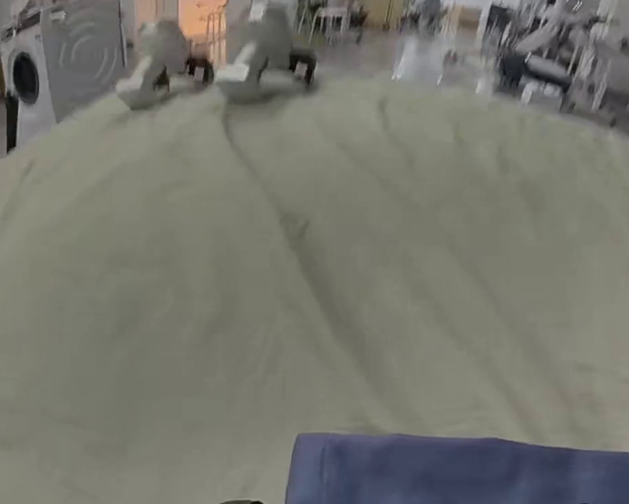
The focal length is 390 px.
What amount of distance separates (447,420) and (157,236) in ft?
0.849

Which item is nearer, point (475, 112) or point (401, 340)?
point (401, 340)

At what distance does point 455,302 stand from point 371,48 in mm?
5070

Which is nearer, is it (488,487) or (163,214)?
(488,487)

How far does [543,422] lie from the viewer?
0.514 feet

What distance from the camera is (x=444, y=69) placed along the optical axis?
379.9 centimetres

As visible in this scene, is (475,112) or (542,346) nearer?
(542,346)

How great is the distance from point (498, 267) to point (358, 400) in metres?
0.155

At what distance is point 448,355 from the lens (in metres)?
0.198

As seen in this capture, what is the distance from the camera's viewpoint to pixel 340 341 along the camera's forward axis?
0.693 feet

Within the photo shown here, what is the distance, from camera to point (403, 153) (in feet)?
1.432

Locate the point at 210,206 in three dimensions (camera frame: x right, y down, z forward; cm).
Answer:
(-9.2, -4.2, 34.4)

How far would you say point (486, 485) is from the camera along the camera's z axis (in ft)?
0.427

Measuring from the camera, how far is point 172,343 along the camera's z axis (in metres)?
0.219

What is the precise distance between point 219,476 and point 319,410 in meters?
0.057

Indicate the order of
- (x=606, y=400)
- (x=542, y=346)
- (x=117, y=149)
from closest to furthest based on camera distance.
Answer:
(x=606, y=400) < (x=542, y=346) < (x=117, y=149)

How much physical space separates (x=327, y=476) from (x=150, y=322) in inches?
5.85

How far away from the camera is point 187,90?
76.2 cm

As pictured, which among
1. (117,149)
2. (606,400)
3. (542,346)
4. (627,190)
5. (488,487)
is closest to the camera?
(488,487)

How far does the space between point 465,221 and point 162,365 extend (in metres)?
0.256

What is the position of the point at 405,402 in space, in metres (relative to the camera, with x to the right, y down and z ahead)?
(0.043, 0.073, 0.175)

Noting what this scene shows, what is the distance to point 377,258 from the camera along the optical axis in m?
0.273

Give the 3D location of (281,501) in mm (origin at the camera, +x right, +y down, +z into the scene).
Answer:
(-19, 101, 141)
